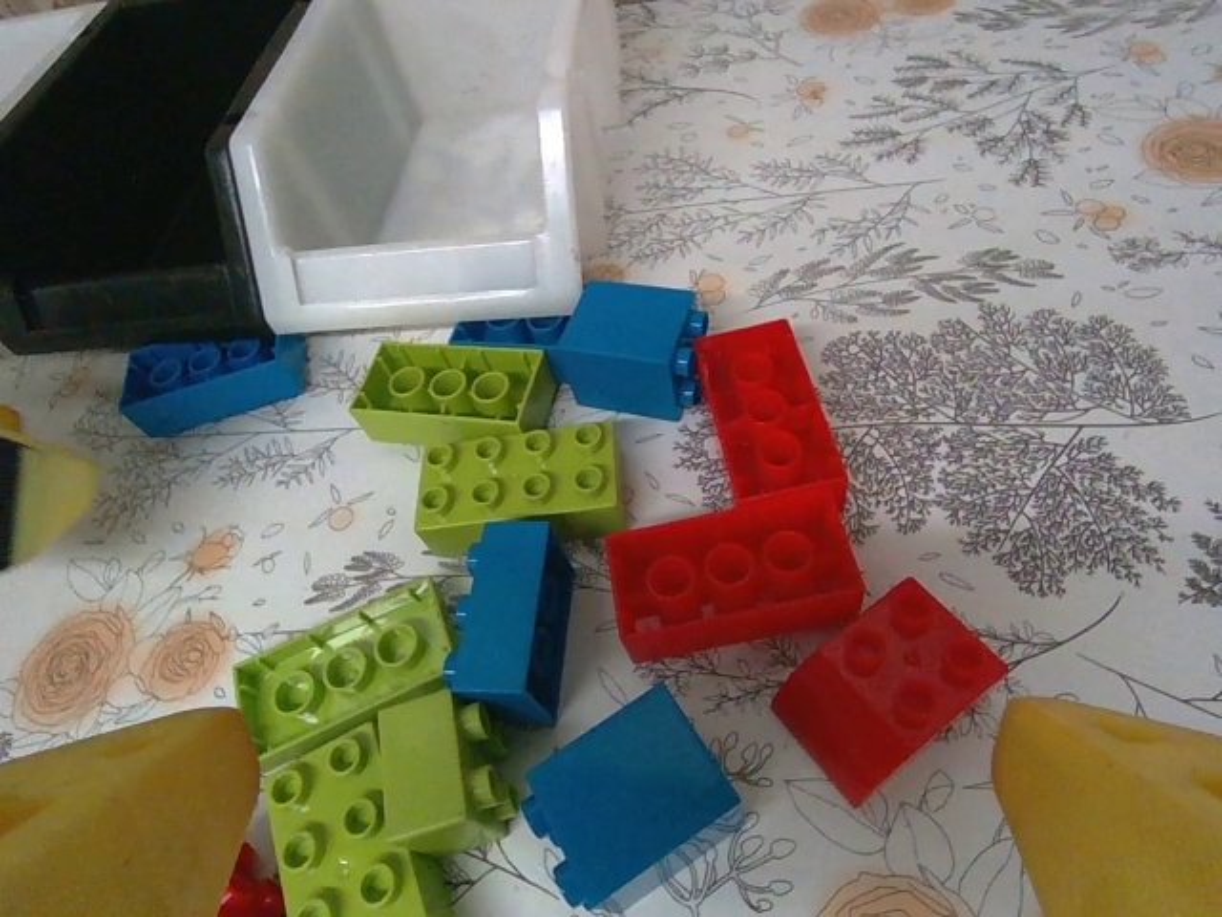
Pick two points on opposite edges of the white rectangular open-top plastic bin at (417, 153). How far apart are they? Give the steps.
True span ≈ 13.4 cm
Edges: (233, 166), (606, 166)
Span in pixels = 606 - 233 = 373 px
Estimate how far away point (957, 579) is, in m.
0.208
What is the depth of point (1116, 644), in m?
0.191
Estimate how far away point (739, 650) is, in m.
0.208
